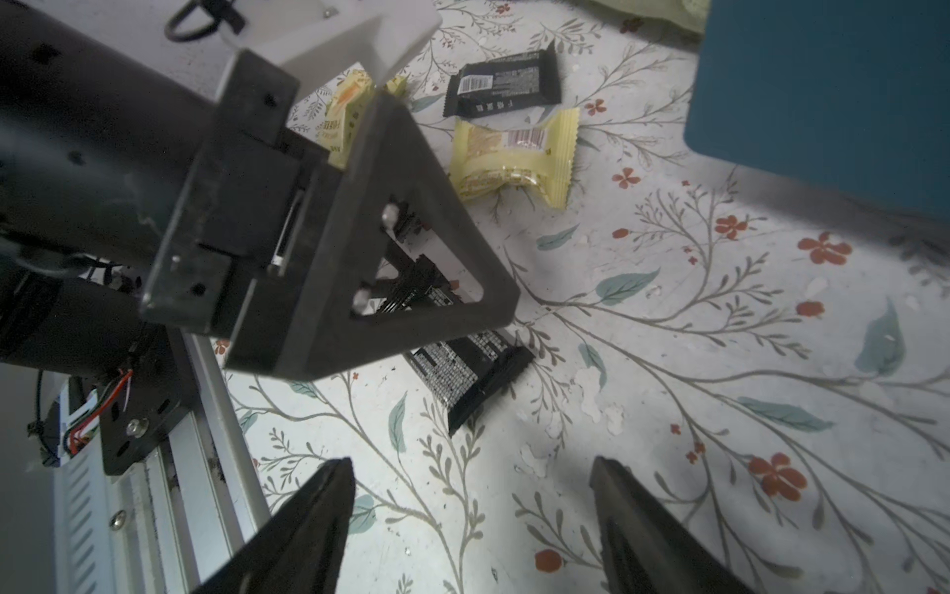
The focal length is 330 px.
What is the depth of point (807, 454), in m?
0.12
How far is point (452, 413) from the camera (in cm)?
16.2
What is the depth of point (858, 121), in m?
0.08
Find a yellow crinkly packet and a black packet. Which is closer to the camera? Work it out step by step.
Yellow crinkly packet: pixel (526, 157), depth ≈ 19.0 cm
Black packet: pixel (499, 85), depth ≈ 24.6 cm
Depths: 19.0 < 24.6
Closer to the camera: yellow crinkly packet
